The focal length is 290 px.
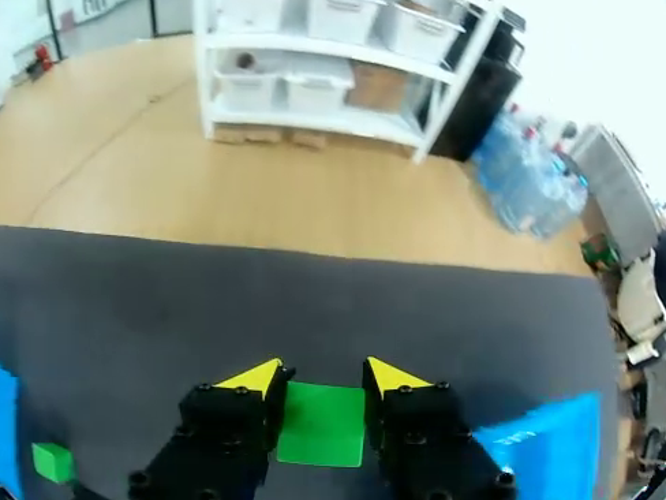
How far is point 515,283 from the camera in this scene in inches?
11.72

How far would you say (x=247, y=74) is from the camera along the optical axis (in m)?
1.01

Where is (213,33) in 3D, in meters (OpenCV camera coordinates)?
(-0.496, -0.907, 0.874)

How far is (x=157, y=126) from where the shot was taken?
4.250 ft

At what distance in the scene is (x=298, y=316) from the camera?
23.7 centimetres

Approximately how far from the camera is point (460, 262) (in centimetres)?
122.4

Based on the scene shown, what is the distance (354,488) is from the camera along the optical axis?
0.566 feet

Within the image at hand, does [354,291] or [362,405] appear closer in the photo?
[362,405]

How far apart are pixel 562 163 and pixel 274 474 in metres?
1.73

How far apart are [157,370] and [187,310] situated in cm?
6.0

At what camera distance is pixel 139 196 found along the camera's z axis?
3.529 ft

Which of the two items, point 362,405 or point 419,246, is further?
point 419,246

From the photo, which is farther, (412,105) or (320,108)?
(412,105)

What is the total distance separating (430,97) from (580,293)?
145.7 centimetres

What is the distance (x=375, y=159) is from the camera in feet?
4.70

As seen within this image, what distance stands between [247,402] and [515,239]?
1.67 meters

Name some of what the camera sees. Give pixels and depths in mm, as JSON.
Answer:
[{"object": "green cube", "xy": [321, 424], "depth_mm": 106}]

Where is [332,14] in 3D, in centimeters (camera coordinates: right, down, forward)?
(-0.5, -88.7, 81.7)
